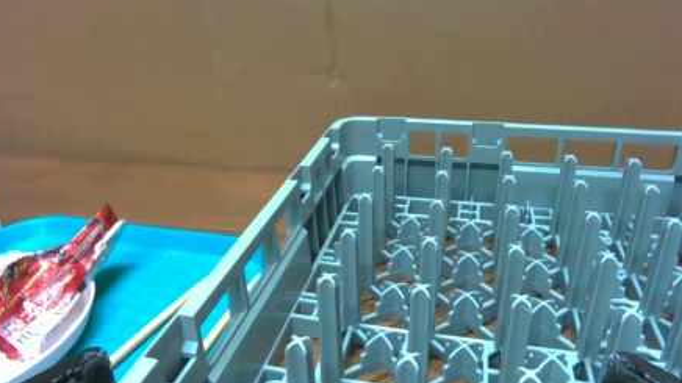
The distance between the camera and point (393, 121) comes out to 50.6 cm.
The distance between the camera and point (638, 168) comes out to 43.2 cm.
The distance between the camera and point (498, 78) comes out to 55.1 cm.
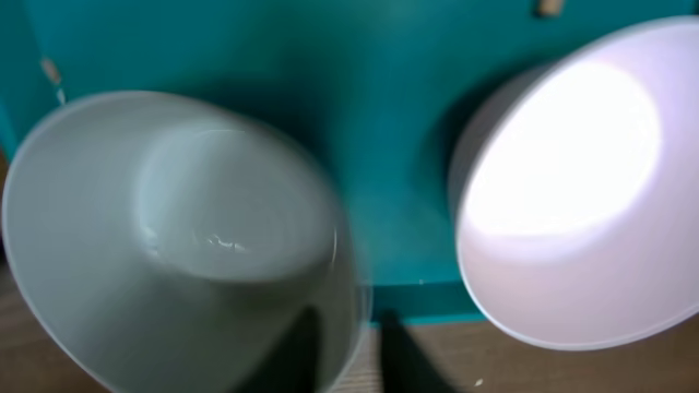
The distance between the camera and point (402, 35) comes out to 13.9 cm.
The distance between the camera and point (499, 189) comes out to 15.5 cm.
The distance between the camera and point (481, 109) comes out to 14.5 cm.
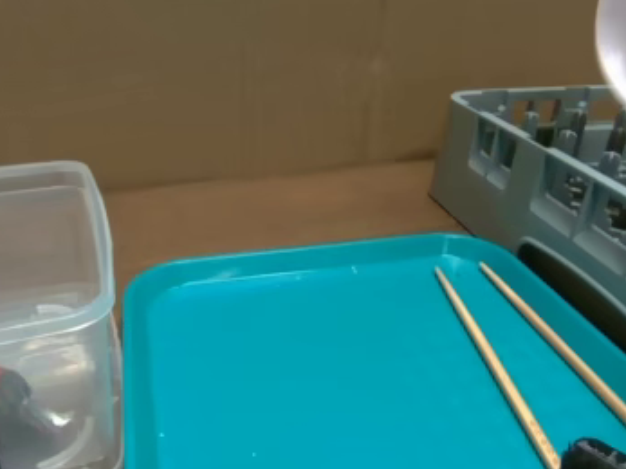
The distance between the camera and point (426, 399) comes out to 34.4 cm.
The distance between the camera and point (581, 370) comes out to 36.9 cm.
The distance between the camera and point (132, 199) comes out to 57.4 cm.
